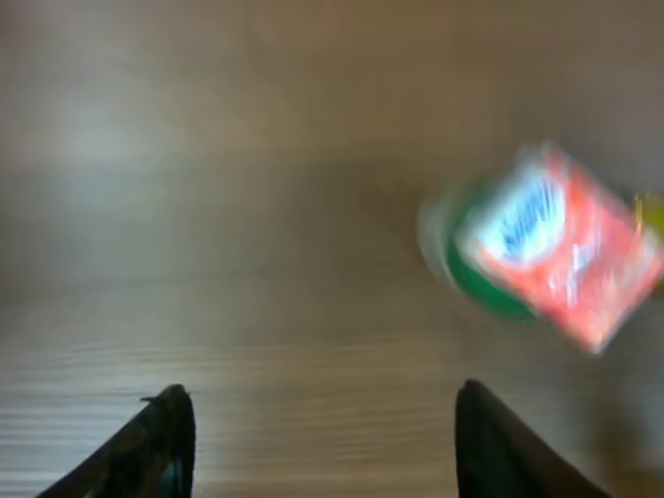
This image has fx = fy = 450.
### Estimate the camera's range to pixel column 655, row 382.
31.5 cm.

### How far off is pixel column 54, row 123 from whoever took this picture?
28.6 cm.

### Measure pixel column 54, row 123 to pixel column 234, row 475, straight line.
26.4 cm.

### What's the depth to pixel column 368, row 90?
28.8 cm.

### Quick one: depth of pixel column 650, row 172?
29.7 cm.

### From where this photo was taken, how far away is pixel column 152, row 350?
30.3 cm.

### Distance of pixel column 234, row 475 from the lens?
31.5 cm.

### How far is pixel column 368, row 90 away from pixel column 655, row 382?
28.8 cm.

